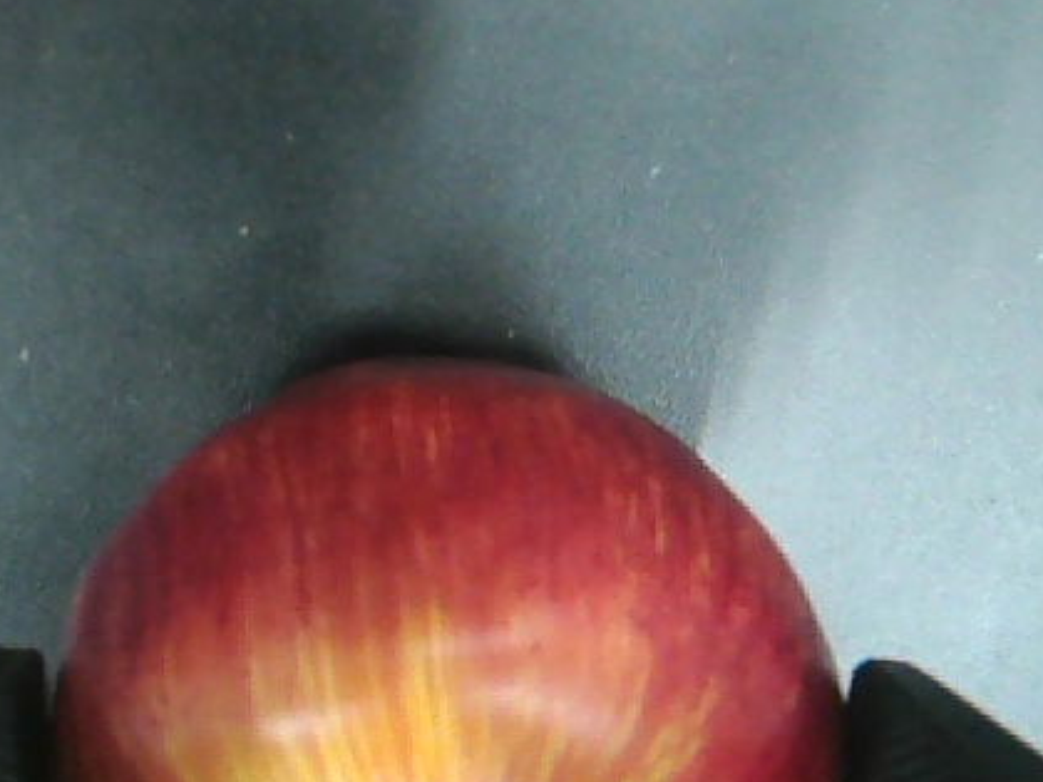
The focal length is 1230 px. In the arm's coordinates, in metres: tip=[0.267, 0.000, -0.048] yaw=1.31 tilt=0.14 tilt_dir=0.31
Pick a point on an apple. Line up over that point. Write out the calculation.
Apple: pixel (450, 698)
Spot straight below the gripper: (465, 744)
Error right in the image ≈ -0.003 m
Error up in the image ≈ 0.019 m
Image right, in the arm's axes = (cos(yaw), sin(yaw)) = (cos(1.31), sin(1.31)) = (0.258, 0.966)
Image up, in the arm's axes = (-sin(yaw), cos(yaw)) = (-0.966, 0.258)
Move = error right × image right + error up × image up = -0.003 × (0.258, 0.966) + 0.019 × (-0.966, 0.258) = (-0.019, 0.002) m
Goal = tip + move = (0.267, 0.000) + (-0.019, 0.002) = (0.248, 0.002) m
Distance to move = √((-0.019)² + 0.002²) = 0.019 m
Lined up before moving (within 0.02 m)? 0.019 < 0.02, so yes
